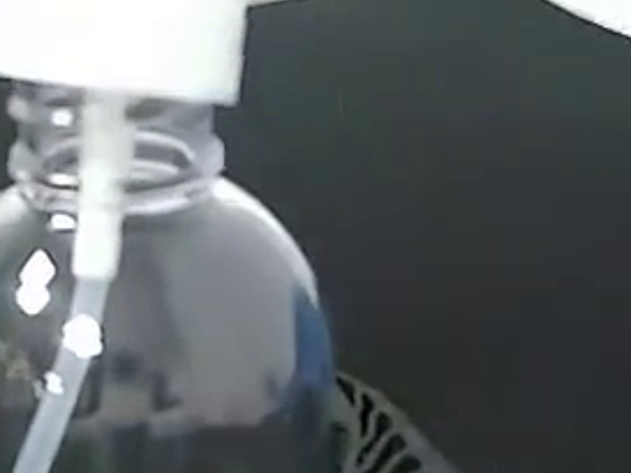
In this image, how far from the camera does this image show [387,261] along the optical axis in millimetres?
302

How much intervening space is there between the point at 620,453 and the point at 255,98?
19.5 centimetres

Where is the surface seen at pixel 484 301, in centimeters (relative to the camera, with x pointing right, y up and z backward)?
(4.4, -1.7, -28.8)

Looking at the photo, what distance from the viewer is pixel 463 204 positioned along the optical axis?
33.4cm

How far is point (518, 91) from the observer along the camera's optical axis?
40.6cm

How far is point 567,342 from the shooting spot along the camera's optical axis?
0.902 feet

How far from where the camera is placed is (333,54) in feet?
1.385

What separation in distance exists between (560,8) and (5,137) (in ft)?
0.845

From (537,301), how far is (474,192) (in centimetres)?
6.1

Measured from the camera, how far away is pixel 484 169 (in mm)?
355

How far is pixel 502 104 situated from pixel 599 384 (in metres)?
0.159

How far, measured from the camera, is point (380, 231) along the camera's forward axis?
316mm

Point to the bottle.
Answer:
(121, 381)

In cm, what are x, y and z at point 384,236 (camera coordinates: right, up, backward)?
(2.0, 0.0, -31.3)

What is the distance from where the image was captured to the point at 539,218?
33.2cm
